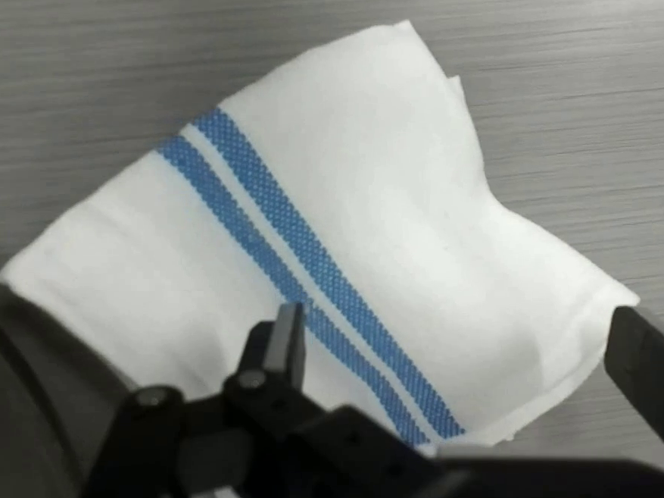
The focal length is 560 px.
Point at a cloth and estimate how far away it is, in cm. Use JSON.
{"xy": [313, 201], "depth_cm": 18.4}
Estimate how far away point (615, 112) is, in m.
0.222
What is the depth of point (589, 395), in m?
0.252
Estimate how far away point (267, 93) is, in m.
0.176
